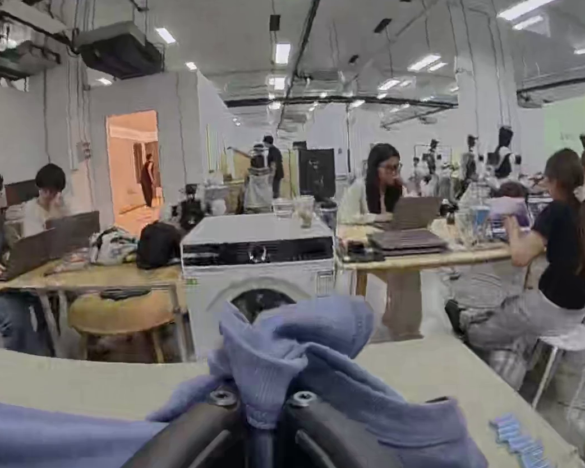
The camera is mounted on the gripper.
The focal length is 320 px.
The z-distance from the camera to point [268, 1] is 633.5 cm.
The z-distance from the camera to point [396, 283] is 180.2 cm.
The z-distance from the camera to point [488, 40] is 482.9 cm.
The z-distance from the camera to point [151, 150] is 573.1 cm.
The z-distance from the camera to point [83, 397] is 64.9 cm.
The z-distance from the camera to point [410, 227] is 158.0 cm.
